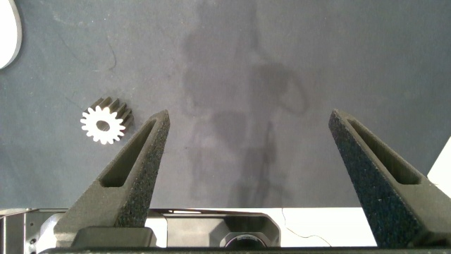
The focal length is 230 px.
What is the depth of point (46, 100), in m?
0.280
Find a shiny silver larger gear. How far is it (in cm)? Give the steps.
Pixel: (107, 119)
Edge pixels: (89, 136), (126, 105)
Span in the image = sqrt((126 - 89)^2 + (136 - 105)^2) = 48 px
Physical span: about 5.6 cm
Depth = focal length * physical span / span in the image = 230 * 5.6 / 48 = 26.8 cm
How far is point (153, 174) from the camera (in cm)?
10.2
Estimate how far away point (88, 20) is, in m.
0.239
